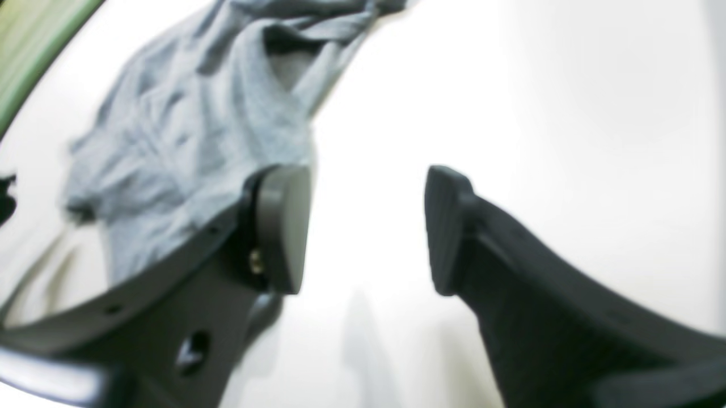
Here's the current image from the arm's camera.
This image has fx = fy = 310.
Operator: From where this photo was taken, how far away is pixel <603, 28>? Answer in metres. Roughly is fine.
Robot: 0.21
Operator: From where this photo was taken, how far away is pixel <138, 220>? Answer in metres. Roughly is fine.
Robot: 0.25
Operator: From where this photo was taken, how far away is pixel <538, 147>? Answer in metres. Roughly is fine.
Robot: 0.19
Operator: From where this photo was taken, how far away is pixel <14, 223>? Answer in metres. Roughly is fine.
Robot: 0.30
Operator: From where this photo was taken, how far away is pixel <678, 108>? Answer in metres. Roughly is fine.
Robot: 0.17
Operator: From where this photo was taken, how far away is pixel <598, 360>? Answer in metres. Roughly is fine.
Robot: 0.05
